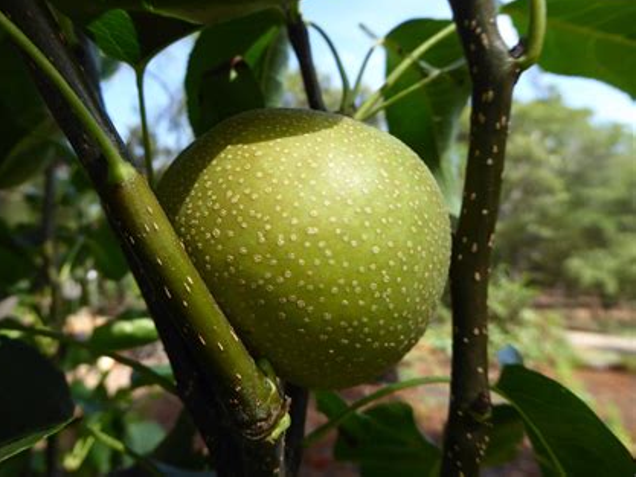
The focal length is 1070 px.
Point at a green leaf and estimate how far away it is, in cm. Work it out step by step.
Pixel: (429, 101)
Endpoints: (417, 19), (450, 211)
Apparent size = √((450 − 417)² + (211 − 19)²) = 195 px
Physical size ≈ 6.4 cm
Depth = focal length × physical size ÷ apparent size = 1070 × 6.4 ÷ 195 = 35.1 cm
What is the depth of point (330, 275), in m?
0.241
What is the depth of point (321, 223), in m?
0.240
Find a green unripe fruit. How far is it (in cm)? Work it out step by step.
Pixel: (311, 241)
Endpoints: (208, 134), (415, 342)
Apparent size = √((415 − 208)² + (342 − 134)²) = 293 px
Physical size ≈ 6.7 cm
Depth = focal length × physical size ÷ apparent size = 1070 × 6.7 ÷ 293 = 24.5 cm
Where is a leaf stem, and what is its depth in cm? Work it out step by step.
Pixel: (368, 401)
Endpoints: (304, 441), (446, 377)
Apparent size = √((446 − 304)² + (441 − 377)²) = 156 px
Physical size ≈ 4.2 cm
Depth = focal length × physical size ÷ apparent size = 1070 × 4.2 ÷ 156 = 28.8 cm
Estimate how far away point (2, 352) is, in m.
0.295
